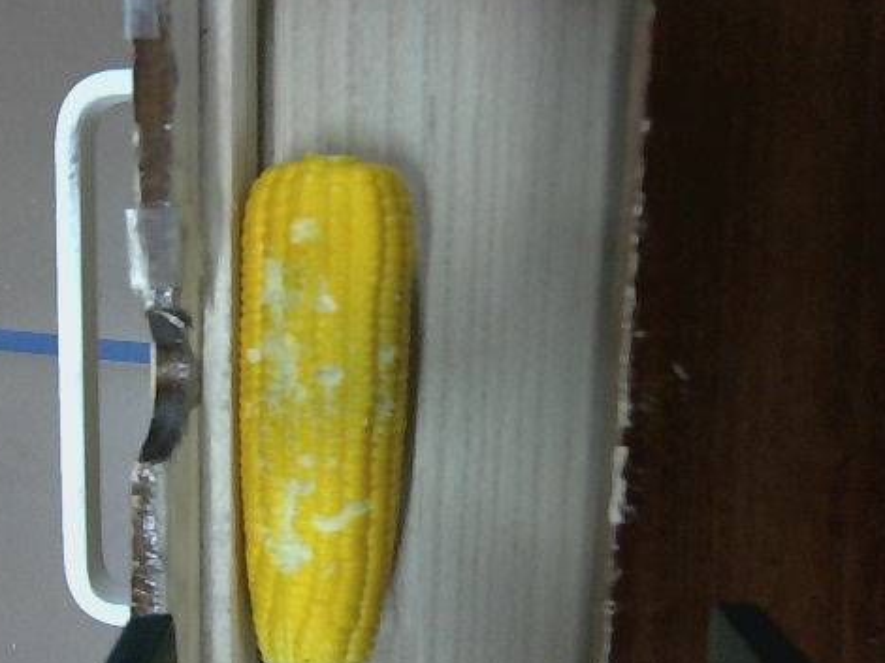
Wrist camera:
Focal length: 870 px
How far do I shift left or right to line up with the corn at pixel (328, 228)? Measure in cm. 2.3 left
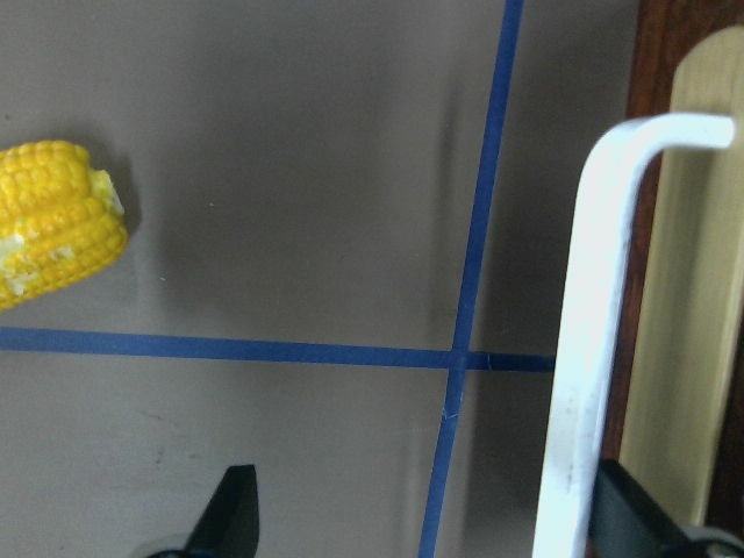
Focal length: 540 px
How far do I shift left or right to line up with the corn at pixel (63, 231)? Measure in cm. 12.0 left
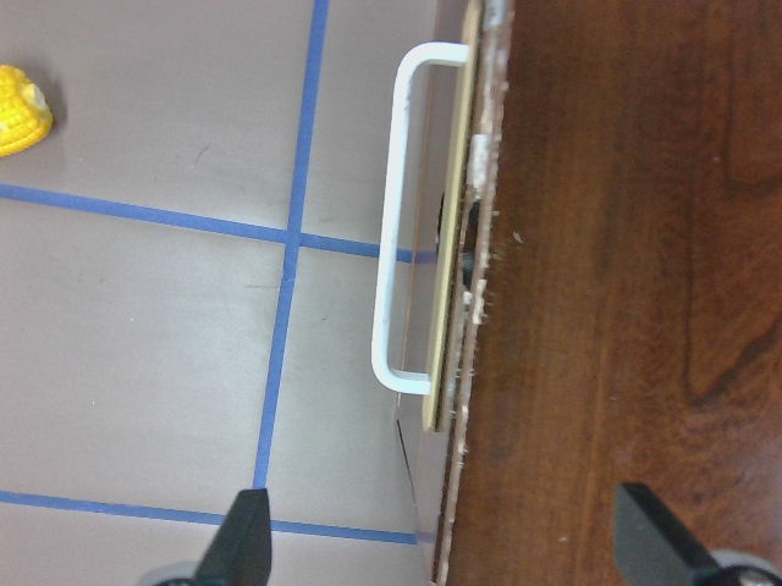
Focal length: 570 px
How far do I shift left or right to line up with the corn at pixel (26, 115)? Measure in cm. 24.5 left
